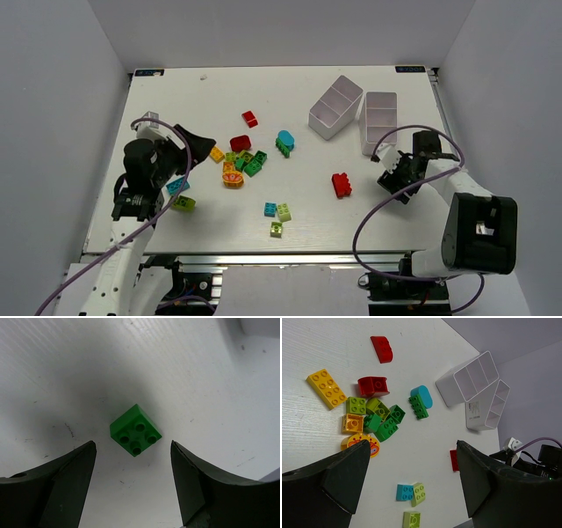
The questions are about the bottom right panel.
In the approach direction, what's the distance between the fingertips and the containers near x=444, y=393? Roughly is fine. Roughly 33 centimetres.
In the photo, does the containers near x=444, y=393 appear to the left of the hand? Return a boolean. False
